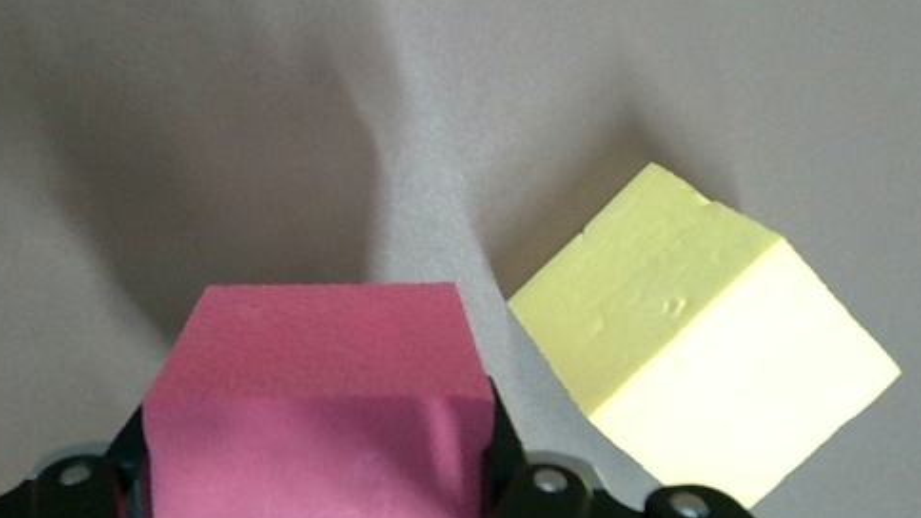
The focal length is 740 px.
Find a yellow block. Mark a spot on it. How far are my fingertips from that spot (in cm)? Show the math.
Where the fingertips would meet: at (328, 432), depth ≈ 16.4 cm
Yellow block: at (706, 357), depth ≈ 17.4 cm
Ahead = object depth - fingertip depth = 17.4 - 16.4 = 1.0 cm
Right of the fingertips ≈ 8.9 cm
Down from the fingertips ≈ -1.4 cm
Distance = √(ahead² + right² + down²) = √(1.0² + 8.9² + (-1.4)²) = 9.1 cm
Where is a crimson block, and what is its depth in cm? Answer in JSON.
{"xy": [314, 450], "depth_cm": 12.5}
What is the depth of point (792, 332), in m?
0.175
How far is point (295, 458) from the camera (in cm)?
12.5
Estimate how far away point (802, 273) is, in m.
0.171
